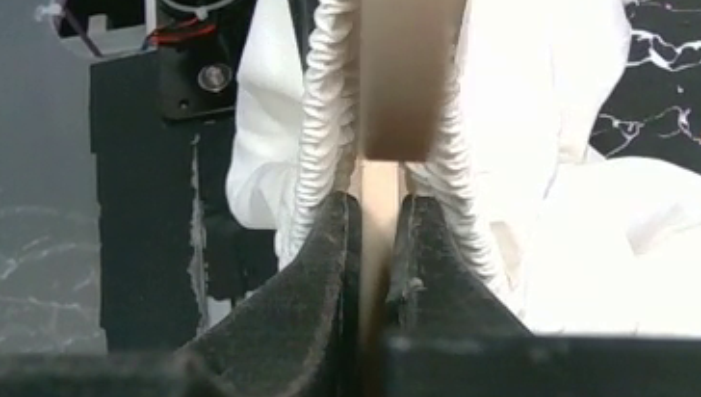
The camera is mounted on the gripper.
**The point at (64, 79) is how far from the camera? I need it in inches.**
roughly 20.7 in

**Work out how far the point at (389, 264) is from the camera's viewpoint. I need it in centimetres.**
roughly 11.0 cm

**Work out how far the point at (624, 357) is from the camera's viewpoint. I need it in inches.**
roughly 1.3 in

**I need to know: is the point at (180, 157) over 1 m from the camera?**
no

